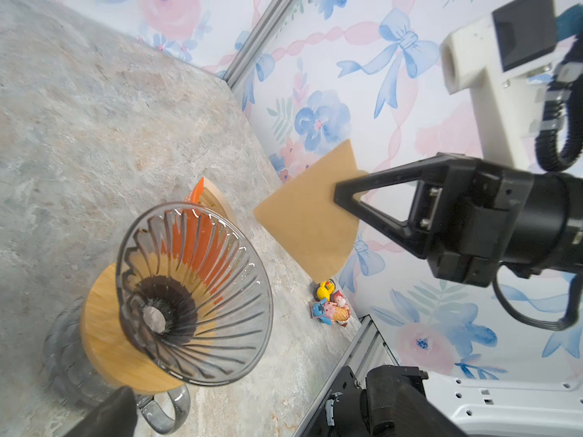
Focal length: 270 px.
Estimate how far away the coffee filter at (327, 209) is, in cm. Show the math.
Physical span ≈ 7.3 cm
Edges: (299, 175), (354, 242)
Span in pixels = √((354 − 299)² + (242 − 175)²) = 87 px
Depth = focal length × physical span ÷ span in pixels = 270 × 7.3 ÷ 87 = 22.7 cm
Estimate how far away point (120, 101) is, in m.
0.43
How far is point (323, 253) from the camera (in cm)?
24.7
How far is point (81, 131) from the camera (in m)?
0.36
